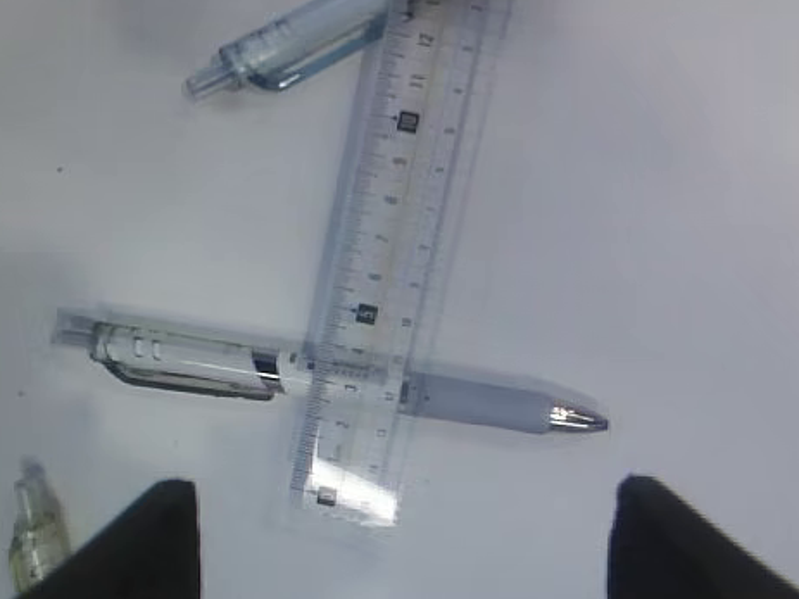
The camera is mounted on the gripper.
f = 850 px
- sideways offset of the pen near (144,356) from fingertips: left: 6.8 centimetres
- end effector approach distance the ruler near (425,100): 11.7 centimetres
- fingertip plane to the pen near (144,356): 10.3 centimetres
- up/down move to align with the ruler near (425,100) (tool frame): up: 4.7 centimetres
